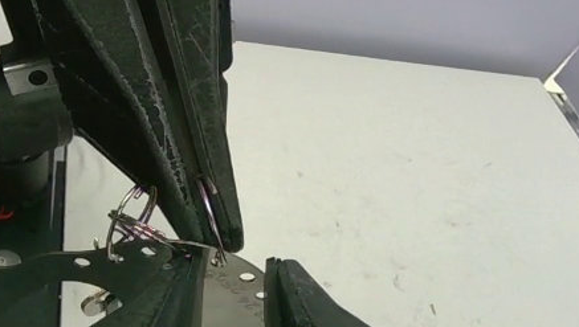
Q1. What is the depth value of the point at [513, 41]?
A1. Estimated at 88.7 cm.

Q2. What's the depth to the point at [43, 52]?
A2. It's roughly 18.1 cm from the lens.

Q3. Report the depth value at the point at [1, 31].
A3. About 39.5 cm from the camera.

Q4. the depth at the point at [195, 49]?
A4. Roughly 14.4 cm from the viewpoint.

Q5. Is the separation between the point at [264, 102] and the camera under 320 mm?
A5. No.

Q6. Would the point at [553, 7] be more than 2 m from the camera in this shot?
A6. No.

